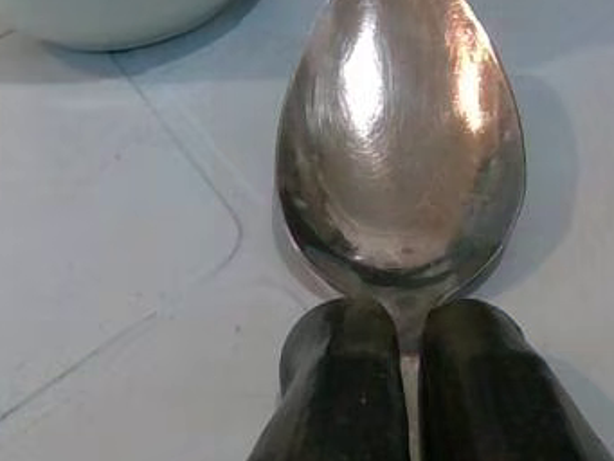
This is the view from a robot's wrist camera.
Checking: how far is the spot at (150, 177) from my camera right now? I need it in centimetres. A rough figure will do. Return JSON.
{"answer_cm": 14}
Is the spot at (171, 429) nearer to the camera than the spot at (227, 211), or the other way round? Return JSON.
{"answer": "spot at (171, 429)"}
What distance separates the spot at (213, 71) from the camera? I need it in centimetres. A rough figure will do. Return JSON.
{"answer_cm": 16}
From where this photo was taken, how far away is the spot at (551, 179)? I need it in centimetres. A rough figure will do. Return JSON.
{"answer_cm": 12}
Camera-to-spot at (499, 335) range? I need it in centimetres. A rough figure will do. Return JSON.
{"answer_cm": 9}
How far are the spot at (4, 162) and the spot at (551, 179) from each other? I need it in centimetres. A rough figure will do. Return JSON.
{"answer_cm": 11}
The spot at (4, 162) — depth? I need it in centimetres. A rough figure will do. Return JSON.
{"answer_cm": 15}
